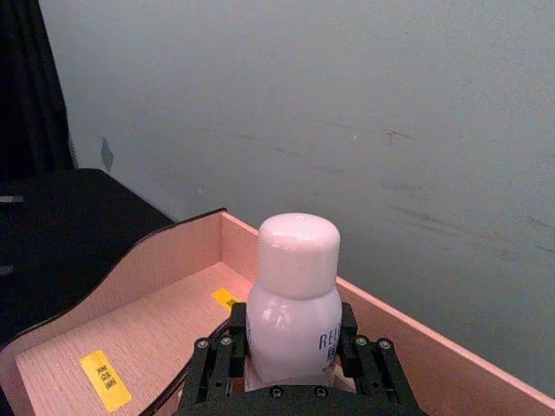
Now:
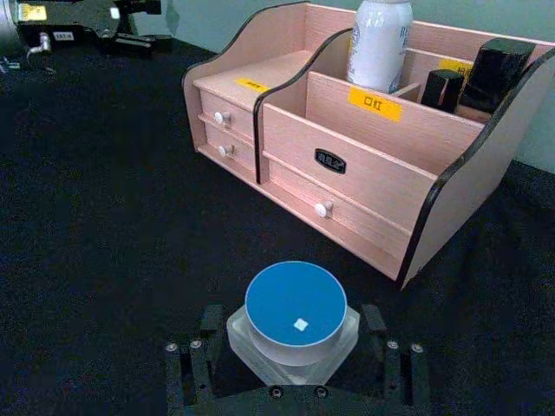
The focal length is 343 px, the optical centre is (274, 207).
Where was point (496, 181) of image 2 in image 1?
out of view
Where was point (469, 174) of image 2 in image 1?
out of view
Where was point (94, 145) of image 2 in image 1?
out of view
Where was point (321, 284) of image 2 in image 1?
out of view
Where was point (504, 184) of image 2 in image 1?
out of view
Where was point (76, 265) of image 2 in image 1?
out of view
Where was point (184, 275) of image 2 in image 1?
out of view
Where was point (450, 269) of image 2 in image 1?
out of view
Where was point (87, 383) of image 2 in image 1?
out of view
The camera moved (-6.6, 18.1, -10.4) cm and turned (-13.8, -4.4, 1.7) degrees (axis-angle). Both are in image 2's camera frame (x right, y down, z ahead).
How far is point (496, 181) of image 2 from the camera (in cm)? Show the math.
Same point in image 1: out of view, so can't triangulate
Depth ≈ 32.5 cm
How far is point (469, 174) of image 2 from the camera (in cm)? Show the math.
Same point in image 1: out of view, so can't triangulate
Depth ≈ 23.3 cm
